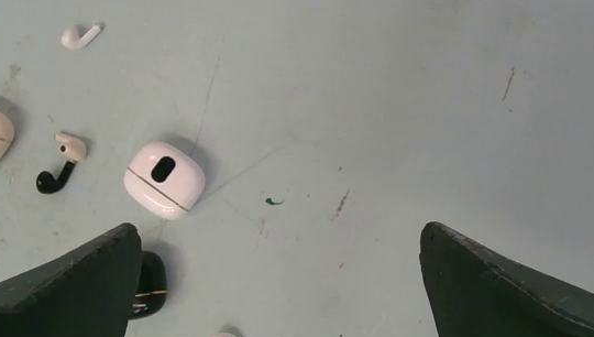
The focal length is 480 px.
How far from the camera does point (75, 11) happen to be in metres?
0.378

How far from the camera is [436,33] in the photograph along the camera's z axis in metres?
0.340

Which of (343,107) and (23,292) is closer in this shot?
(23,292)

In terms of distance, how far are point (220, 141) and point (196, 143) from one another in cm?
1.8

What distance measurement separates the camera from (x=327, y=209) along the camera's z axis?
1.051 feet

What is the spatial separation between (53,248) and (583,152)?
369mm

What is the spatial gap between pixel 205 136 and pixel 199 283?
0.104 metres

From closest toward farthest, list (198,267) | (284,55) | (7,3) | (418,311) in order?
(418,311) < (198,267) < (284,55) < (7,3)

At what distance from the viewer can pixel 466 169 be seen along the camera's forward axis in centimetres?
31.6

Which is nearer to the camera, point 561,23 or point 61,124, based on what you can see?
point 561,23

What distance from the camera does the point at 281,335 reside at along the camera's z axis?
1.002ft

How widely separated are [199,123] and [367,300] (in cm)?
17.0

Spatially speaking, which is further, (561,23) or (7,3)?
(7,3)

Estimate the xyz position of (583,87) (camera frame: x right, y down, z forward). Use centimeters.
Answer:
(19.0, -5.4, 32.0)

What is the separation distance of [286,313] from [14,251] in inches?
8.10

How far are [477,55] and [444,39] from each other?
0.083ft

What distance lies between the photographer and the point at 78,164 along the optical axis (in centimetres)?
34.8

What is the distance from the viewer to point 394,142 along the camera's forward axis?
325 mm

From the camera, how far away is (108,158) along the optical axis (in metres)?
0.346

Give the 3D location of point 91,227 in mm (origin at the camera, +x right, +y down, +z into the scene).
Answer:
(-149, 43, 336)

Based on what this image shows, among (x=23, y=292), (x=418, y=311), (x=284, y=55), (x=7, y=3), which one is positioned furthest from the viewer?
(x=7, y=3)

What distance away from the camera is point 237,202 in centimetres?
32.8

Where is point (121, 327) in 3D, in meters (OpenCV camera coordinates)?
(-0.050, 0.045, 0.131)
